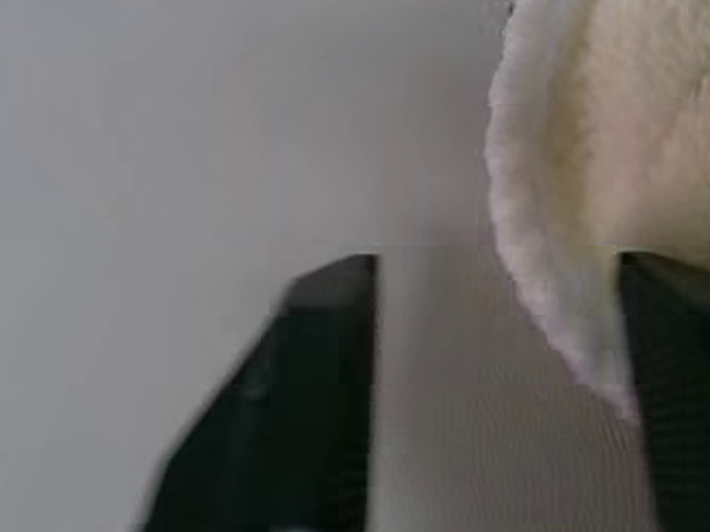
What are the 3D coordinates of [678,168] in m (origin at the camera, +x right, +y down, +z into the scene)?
(0.040, -0.012, 0.104)

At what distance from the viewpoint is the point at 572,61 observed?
0.371 feet

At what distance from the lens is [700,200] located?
101mm

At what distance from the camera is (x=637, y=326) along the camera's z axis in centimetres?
9.6

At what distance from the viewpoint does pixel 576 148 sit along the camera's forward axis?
0.112 meters

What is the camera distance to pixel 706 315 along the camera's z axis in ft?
0.252

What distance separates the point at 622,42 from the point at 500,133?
0.020 m

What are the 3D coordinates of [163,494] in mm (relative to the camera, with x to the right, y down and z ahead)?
(-15, 19, 72)

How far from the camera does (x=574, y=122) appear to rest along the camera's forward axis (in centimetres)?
11.2

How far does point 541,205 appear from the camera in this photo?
111 mm

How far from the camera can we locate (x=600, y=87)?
111 mm

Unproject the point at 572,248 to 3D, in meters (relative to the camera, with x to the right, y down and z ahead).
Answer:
(0.028, -0.002, 0.109)

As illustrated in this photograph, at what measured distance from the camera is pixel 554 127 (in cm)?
11.3
